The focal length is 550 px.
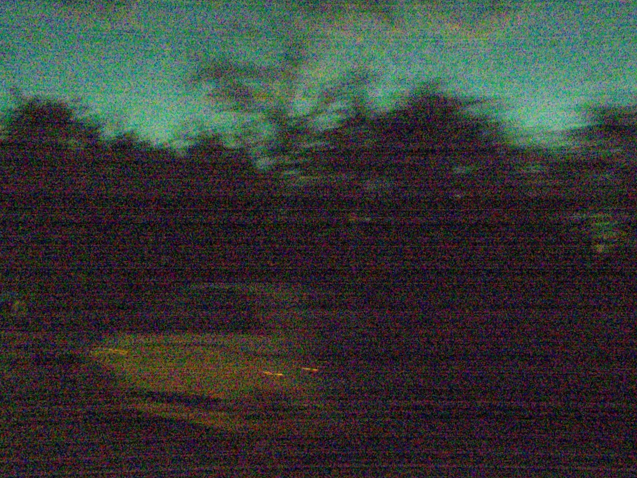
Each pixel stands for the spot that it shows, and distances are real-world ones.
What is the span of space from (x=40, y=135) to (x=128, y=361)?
13861 millimetres

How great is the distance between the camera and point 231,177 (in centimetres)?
1108

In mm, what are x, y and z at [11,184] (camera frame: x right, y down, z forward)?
(-8656, -1465, 17203)

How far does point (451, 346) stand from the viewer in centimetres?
987

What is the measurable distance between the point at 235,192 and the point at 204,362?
577 centimetres

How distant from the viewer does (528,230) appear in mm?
7617

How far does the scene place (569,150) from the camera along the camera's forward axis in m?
10.4

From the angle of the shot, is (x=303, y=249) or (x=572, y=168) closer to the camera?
(x=572, y=168)

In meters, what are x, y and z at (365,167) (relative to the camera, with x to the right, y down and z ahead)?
(0.75, -1.06, 8.54)

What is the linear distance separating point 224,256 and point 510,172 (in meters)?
6.58

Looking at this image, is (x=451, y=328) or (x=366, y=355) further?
(x=451, y=328)

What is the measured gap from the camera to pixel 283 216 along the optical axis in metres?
9.31

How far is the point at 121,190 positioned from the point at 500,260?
25.7 ft

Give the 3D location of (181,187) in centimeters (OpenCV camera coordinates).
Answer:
(-260, -95, 1128)

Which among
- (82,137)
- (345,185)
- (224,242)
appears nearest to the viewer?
(345,185)

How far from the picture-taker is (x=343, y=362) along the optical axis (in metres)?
4.70

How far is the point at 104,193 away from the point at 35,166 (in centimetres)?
598

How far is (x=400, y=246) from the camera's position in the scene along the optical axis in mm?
9241

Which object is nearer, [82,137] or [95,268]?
[82,137]

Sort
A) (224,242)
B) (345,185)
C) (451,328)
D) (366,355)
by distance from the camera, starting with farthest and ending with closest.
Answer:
(224,242)
(345,185)
(451,328)
(366,355)

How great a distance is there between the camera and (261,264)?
13.9m

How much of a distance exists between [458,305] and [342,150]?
315 cm

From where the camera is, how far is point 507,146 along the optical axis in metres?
8.57
